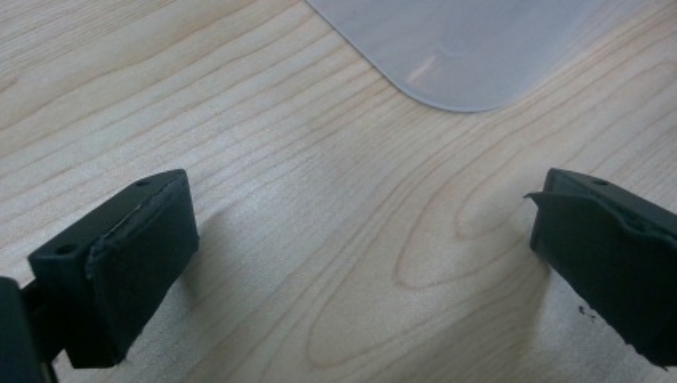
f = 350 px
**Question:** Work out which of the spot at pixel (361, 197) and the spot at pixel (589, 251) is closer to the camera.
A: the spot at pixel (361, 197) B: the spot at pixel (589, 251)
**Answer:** B

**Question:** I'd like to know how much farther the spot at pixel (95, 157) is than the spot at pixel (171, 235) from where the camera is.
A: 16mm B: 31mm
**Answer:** B

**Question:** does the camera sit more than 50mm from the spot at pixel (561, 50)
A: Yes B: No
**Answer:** A

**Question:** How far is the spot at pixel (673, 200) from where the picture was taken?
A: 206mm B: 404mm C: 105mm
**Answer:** C

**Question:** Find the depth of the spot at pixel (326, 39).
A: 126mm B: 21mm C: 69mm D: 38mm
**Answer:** A

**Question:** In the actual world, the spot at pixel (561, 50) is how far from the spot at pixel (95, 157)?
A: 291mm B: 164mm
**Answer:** B

